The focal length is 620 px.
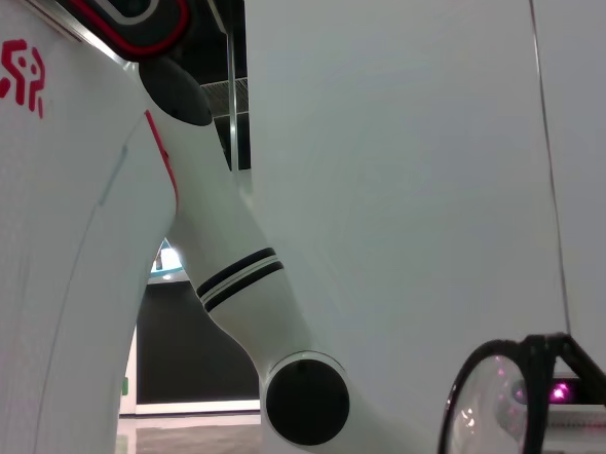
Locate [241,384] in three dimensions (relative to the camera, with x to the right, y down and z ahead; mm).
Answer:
(-536, 1385, 5459)

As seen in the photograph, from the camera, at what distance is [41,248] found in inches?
10.19

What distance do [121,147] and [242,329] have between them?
0.544 feet

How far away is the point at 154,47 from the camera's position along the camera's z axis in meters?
0.30

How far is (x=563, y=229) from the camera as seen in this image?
0.70 meters

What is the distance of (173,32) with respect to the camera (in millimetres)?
300

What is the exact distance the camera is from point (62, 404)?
10.72 inches

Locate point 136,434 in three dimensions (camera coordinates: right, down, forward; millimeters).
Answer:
(-1408, 1758, 5286)

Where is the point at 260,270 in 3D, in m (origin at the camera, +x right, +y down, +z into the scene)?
(-0.030, 0.031, 0.439)

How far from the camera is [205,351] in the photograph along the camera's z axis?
556.1 cm

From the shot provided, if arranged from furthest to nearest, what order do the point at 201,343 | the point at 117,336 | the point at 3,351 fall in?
the point at 201,343, the point at 117,336, the point at 3,351

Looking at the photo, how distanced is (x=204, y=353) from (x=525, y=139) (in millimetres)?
5129

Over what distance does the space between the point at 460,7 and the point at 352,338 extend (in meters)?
0.41

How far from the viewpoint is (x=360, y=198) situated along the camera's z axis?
2.494 ft

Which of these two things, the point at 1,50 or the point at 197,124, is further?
the point at 197,124

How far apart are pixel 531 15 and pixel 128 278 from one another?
1.918 ft

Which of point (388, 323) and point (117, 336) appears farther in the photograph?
point (388, 323)

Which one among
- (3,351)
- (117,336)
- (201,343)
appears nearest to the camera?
(3,351)

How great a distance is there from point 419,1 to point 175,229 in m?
0.48

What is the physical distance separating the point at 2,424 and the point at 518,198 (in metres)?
0.61

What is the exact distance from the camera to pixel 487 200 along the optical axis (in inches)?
28.37

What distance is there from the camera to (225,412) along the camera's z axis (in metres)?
5.42
